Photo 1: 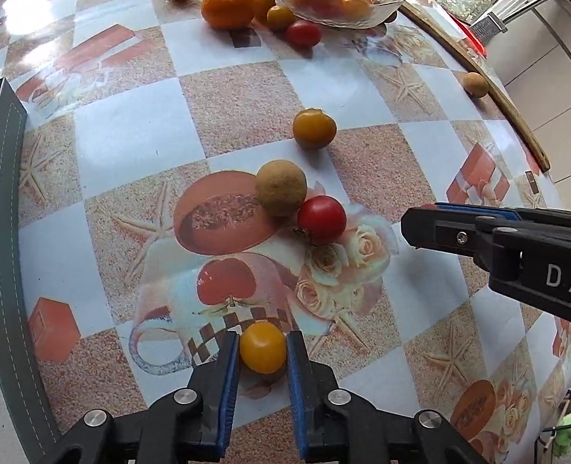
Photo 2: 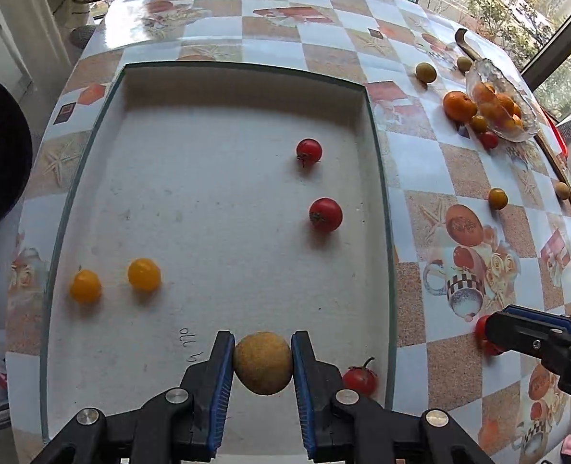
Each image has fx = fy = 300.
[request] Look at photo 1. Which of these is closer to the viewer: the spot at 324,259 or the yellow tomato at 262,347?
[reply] Between the spot at 324,259 and the yellow tomato at 262,347, the one more in the foreground is the yellow tomato at 262,347.
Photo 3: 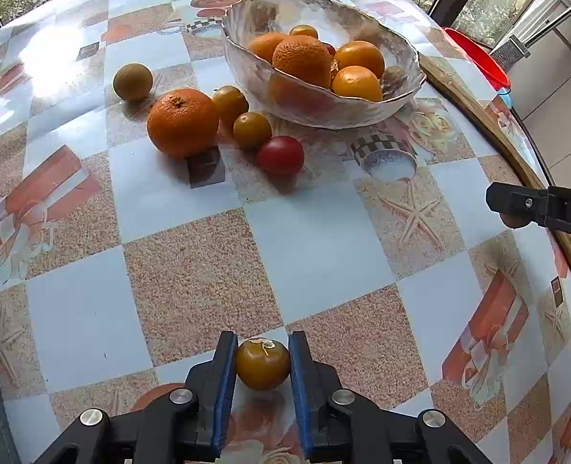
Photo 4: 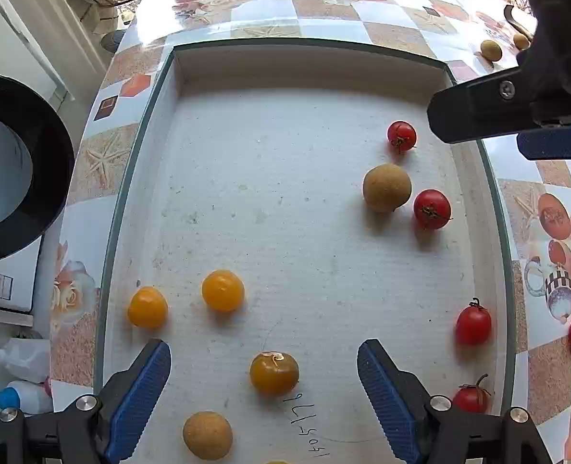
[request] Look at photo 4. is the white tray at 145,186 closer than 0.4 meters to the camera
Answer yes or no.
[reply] yes
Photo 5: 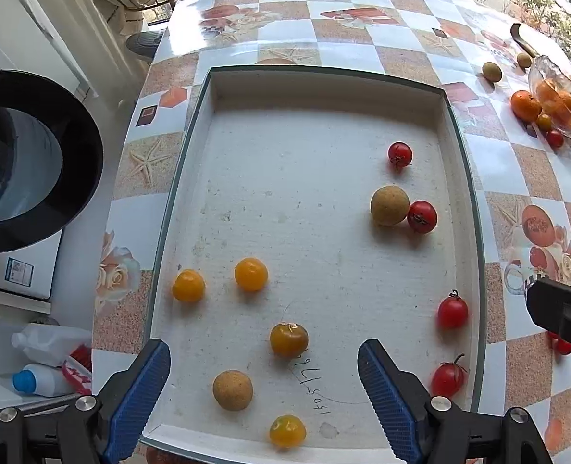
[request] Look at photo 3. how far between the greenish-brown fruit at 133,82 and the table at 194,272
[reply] The direct distance between the greenish-brown fruit at 133,82 and the table at 194,272 works out to 0.12 meters.
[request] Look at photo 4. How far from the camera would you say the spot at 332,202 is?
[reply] Judging by eye, the spot at 332,202 is 0.17 meters from the camera.
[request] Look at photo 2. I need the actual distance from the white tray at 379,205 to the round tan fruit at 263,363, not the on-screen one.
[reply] The white tray at 379,205 and the round tan fruit at 263,363 sit about 0.14 meters from each other.
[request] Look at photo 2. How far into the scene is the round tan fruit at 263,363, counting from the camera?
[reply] In camera coordinates, the round tan fruit at 263,363 has a depth of 0.10 meters.
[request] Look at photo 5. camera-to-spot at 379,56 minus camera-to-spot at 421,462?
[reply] The front-to-back separation from the spot at 421,462 back to the spot at 379,56 is 0.22 meters.
